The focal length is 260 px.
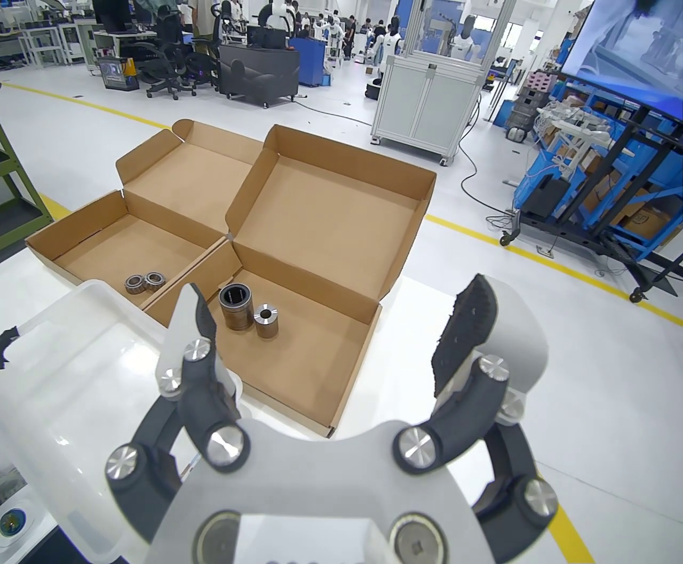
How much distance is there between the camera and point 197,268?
1.442ft

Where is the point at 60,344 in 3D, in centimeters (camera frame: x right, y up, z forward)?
(-40.6, -10.8, 35.2)

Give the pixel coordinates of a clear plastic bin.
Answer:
(80,347)

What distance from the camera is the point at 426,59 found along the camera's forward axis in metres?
2.413

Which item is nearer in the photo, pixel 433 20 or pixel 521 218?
pixel 521 218

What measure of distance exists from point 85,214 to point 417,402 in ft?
2.434

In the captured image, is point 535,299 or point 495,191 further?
point 495,191

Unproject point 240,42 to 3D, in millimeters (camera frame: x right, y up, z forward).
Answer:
(-1257, 3095, 3257)

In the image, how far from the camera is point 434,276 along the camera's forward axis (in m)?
1.531

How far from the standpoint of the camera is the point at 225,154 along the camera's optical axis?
2.062 ft

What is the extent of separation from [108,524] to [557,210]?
8.851 ft

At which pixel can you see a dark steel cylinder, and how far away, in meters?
(236,306), 0.395 meters

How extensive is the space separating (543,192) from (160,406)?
2.408 m

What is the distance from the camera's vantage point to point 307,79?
13.971 feet

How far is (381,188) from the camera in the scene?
47.7 cm

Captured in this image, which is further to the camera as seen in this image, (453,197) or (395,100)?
(395,100)

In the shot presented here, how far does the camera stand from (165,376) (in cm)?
8.0

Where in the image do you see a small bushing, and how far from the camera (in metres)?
[265,321], 0.408 metres

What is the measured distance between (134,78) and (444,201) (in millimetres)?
4105

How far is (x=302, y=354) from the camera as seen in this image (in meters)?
0.428
